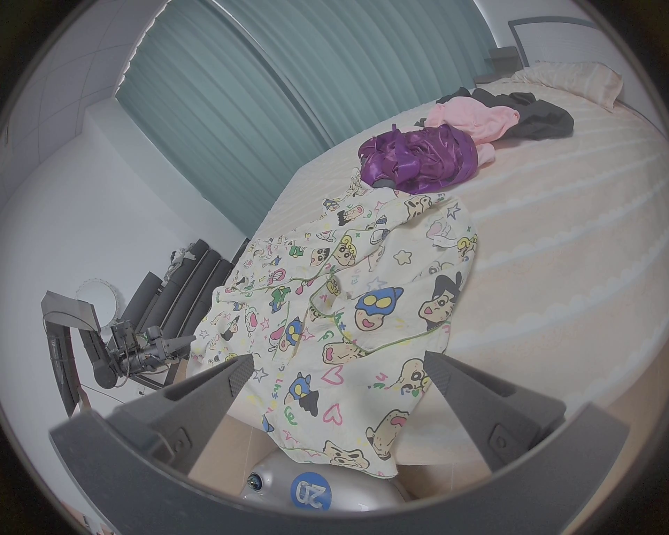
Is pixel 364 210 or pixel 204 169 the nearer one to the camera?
pixel 364 210

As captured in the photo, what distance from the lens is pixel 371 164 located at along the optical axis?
35.8cm

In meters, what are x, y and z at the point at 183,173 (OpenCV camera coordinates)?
(-1.787, -1.111, 1.594)

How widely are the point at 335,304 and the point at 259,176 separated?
197.6 cm

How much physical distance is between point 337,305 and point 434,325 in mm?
106

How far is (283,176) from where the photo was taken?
1.70 meters

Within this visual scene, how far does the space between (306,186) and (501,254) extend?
0.77 m

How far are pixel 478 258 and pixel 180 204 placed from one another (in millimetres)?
2484

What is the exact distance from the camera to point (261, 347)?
26.0 centimetres

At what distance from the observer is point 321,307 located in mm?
223

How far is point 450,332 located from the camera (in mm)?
141

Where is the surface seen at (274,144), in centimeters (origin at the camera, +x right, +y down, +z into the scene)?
(-56.9, -115.7, 144.9)

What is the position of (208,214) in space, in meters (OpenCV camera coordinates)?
(-1.545, -0.652, 1.883)

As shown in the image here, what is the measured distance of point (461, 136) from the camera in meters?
0.24

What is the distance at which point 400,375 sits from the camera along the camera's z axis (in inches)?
5.29

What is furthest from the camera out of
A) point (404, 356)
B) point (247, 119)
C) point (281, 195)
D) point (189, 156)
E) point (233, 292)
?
point (189, 156)

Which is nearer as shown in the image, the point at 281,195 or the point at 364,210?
the point at 364,210

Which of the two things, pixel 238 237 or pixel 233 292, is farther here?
pixel 238 237

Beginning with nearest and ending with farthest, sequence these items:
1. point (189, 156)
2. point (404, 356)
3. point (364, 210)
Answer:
point (404, 356) < point (364, 210) < point (189, 156)

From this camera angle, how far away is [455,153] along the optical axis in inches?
9.28

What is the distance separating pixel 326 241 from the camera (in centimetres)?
34.2

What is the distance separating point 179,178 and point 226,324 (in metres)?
2.32

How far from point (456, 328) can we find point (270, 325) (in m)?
0.26
